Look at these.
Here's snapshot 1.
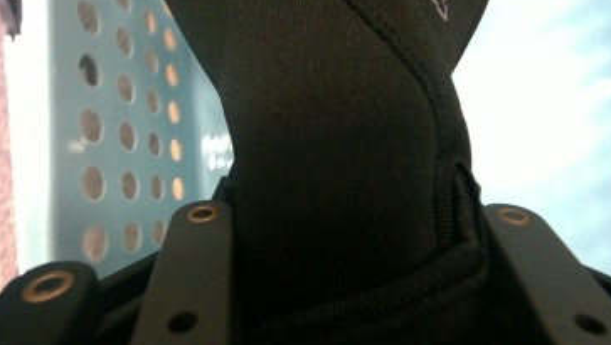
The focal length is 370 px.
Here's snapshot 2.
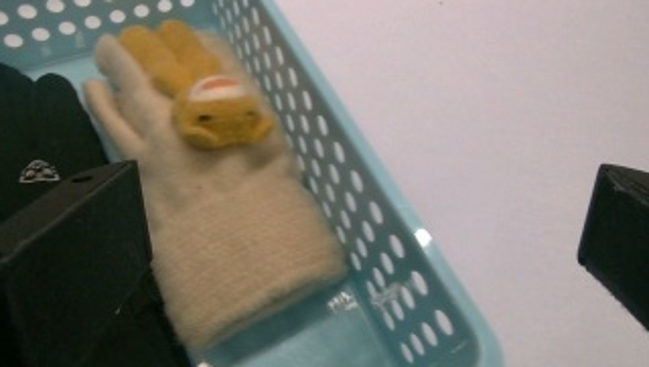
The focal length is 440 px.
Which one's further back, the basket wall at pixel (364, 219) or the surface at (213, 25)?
That would be the surface at (213, 25).
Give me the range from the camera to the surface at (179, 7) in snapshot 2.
0.291 m, roughly.
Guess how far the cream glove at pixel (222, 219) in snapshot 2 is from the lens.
0.185 m from the camera.
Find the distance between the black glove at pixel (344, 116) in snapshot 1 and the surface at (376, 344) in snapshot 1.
About 0.041 m.
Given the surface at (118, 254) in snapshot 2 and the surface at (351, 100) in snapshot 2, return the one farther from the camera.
Probably the surface at (351, 100) in snapshot 2.
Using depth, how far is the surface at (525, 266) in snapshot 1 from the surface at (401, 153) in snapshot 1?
Approximately 0.030 m.
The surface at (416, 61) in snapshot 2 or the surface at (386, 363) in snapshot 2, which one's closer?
That's the surface at (386, 363) in snapshot 2.
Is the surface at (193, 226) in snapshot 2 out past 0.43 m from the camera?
no
